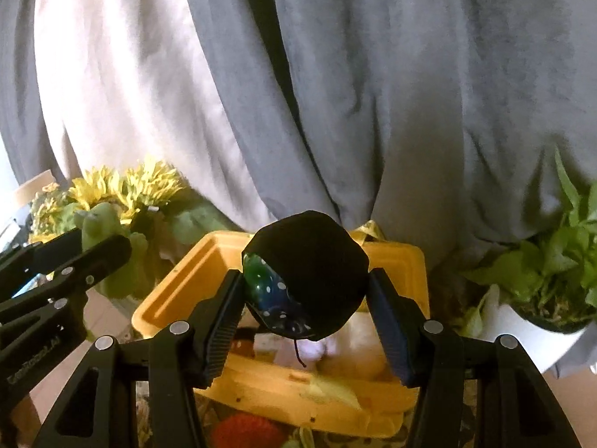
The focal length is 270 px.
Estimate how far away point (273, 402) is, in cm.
24.7
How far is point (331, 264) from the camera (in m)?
0.108
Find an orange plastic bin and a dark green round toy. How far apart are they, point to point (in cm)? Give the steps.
Orange plastic bin: pixel (290, 401), depth ≈ 23.5 cm
Dark green round toy: pixel (304, 270), depth ≈ 10.2 cm
Offset across the image ≈ 19.0 cm
Depth offset = 23.5 - 10.2 = 13.3 cm
Distance = sqrt(offset across the image^2 + depth offset^2) = sqrt(19.0^2 + 13.3^2) = 23.2 cm
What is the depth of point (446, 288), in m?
0.363
